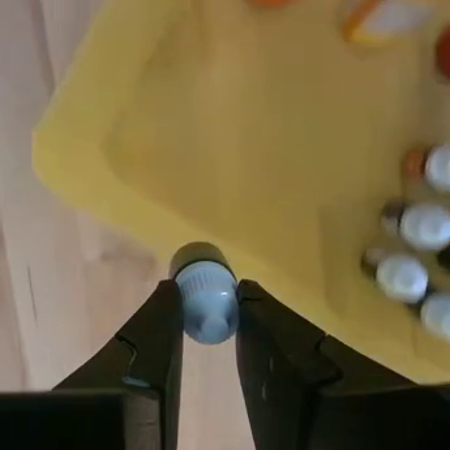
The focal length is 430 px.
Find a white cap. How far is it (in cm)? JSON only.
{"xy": [448, 317], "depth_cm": 18.5}
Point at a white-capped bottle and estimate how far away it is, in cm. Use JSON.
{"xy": [421, 222], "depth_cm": 18.2}
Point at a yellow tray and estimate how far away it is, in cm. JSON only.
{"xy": [227, 131], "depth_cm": 22.3}
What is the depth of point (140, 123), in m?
0.228
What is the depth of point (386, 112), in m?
0.213
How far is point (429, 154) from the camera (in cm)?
20.4
